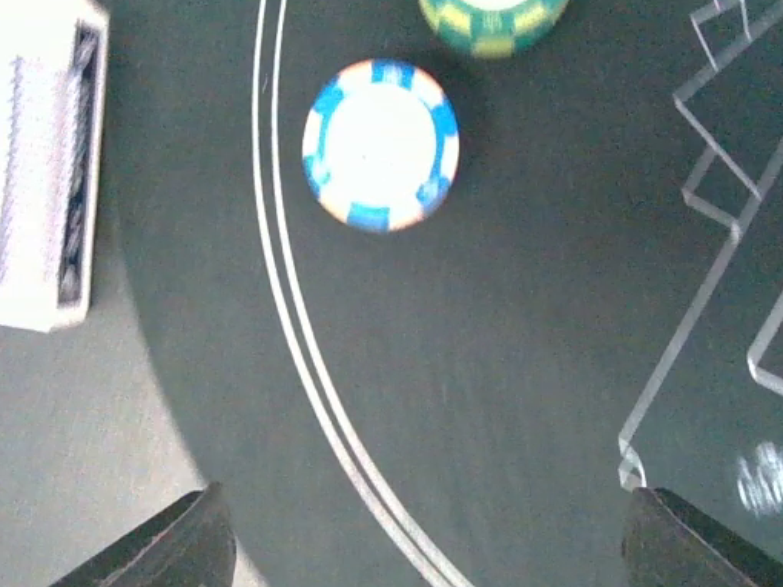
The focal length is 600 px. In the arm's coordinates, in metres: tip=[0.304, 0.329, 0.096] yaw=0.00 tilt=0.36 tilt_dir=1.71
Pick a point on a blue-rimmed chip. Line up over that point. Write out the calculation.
Blue-rimmed chip: at (381, 128)
Spot straight below the gripper: (442, 397)
Error right in the picture ≈ -0.014 m
Error up in the picture ≈ 0.073 m
Picture right, in the arm's axes = (cos(yaw), sin(yaw)) = (cos(0.00), sin(0.00)) = (1.000, 0.000)
Picture up, in the arm's axes = (-sin(yaw), cos(yaw)) = (0.000, 1.000)
Move = error right × picture right + error up × picture up = -0.014 × (1.000, 0.000) + 0.073 × (0.000, 1.000) = (-0.014, 0.073) m
Target = tip + move = (0.304, 0.329) + (-0.014, 0.073) = (0.290, 0.402) m
Distance to move = √((-0.014)² + 0.073²) = 0.074 m
Already lined up (within 0.02 m)? 0.074 ≥ 0.02, so no
